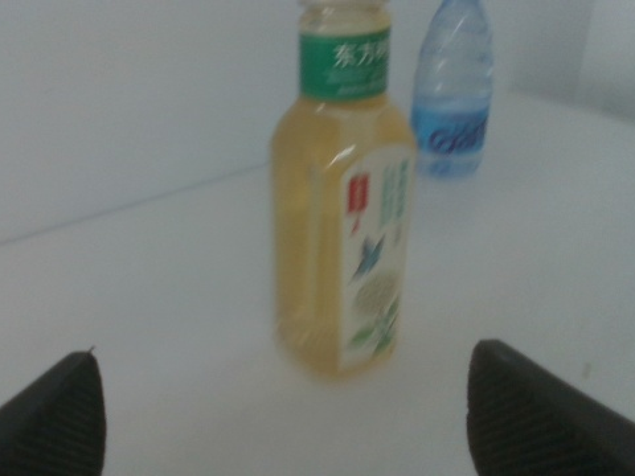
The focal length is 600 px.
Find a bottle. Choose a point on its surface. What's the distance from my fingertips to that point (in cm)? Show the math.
Where the fingertips would meet: at (282, 394), depth ≈ 11.9 cm
Bottle: at (344, 143), depth ≈ 25.6 cm
Ahead = object depth - fingertip depth = 25.6 - 11.9 = 13.7 cm
Right of the fingertips ≈ 3.1 cm
Down from the fingertips ≈ -7.2 cm
Total distance = √(ahead² + right² + down²) = √(13.7² + 3.1² + (-7.2)²) = 15.8 cm
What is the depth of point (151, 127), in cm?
51.5
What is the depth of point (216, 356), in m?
0.350
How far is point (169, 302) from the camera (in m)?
0.400
